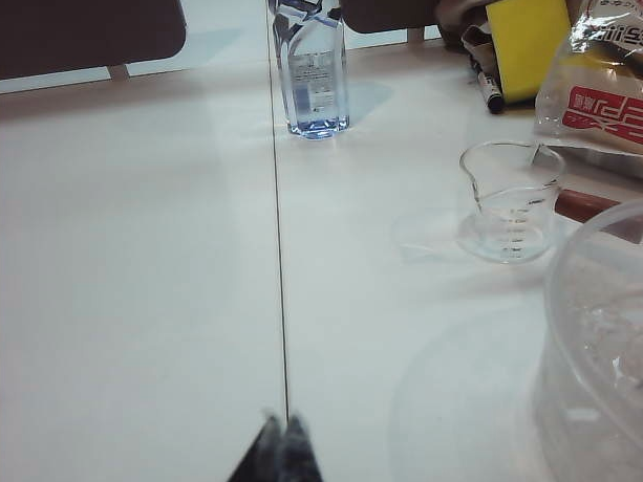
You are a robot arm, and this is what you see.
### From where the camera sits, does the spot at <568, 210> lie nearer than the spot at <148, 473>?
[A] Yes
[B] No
B

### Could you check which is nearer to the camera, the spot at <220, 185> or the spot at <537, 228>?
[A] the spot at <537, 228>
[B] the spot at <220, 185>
A

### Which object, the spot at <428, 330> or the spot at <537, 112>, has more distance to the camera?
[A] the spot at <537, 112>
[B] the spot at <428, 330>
A

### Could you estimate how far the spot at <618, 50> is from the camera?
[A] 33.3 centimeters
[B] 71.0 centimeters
A

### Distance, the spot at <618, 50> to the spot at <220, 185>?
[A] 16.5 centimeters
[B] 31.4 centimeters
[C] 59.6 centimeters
B

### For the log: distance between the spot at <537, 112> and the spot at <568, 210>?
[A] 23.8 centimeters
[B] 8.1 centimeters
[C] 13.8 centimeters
C

